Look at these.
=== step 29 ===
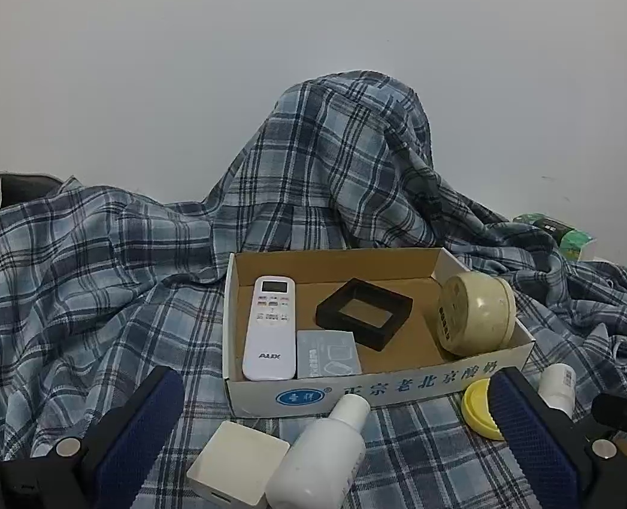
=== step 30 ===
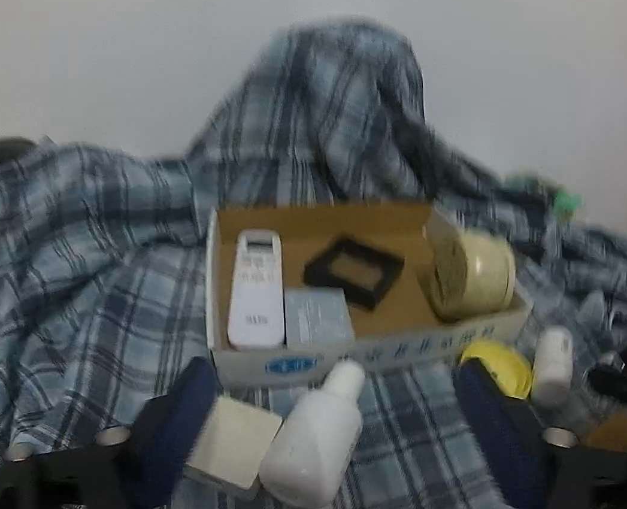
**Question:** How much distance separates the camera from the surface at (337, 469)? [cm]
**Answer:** 15.0 centimeters

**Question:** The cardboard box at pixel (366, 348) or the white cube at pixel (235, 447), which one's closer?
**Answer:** the white cube

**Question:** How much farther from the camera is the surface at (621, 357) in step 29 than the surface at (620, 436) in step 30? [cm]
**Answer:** 9.8 centimeters

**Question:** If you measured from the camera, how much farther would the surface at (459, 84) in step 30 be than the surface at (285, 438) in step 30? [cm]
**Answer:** 32.6 centimeters

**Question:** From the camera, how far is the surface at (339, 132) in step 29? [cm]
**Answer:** 35.3 centimeters

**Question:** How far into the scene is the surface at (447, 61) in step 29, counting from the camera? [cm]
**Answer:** 47.1 centimeters

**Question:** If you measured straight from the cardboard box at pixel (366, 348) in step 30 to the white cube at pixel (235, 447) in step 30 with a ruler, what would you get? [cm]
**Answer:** 10.0 centimeters

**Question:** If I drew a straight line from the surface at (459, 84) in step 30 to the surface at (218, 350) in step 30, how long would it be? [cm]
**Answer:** 50.3 centimeters

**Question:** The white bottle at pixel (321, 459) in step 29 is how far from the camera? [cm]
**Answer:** 16.6 centimeters

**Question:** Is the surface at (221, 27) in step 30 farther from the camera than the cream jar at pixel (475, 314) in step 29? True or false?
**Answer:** true

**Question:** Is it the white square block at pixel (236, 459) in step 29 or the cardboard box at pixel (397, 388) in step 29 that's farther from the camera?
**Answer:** the cardboard box

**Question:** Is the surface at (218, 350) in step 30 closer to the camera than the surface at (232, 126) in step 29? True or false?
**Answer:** true

